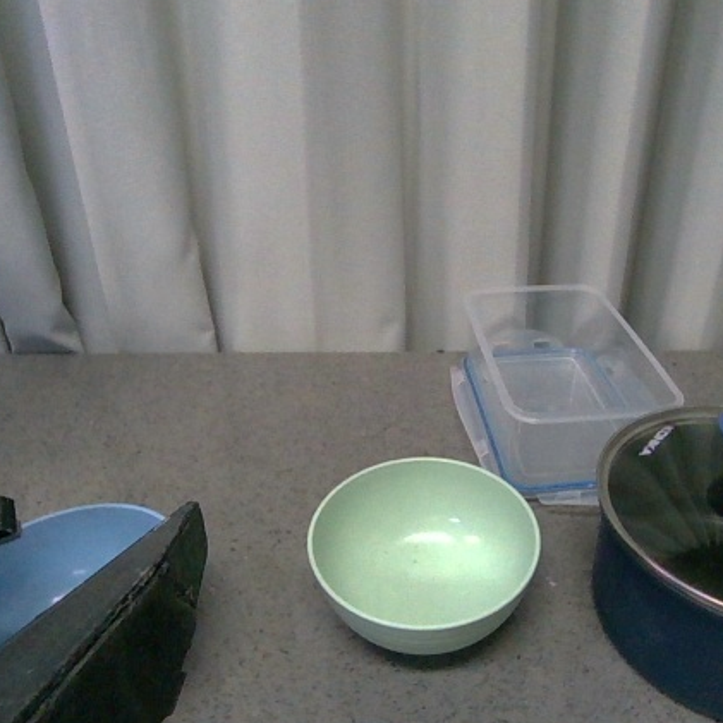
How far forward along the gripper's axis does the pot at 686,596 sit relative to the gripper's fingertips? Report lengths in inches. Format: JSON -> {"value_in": 5.7}
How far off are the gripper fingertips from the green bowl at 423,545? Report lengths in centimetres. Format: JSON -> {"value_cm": 36.1}
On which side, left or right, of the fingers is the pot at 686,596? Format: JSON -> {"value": "right"}
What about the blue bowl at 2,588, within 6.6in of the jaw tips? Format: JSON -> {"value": false}
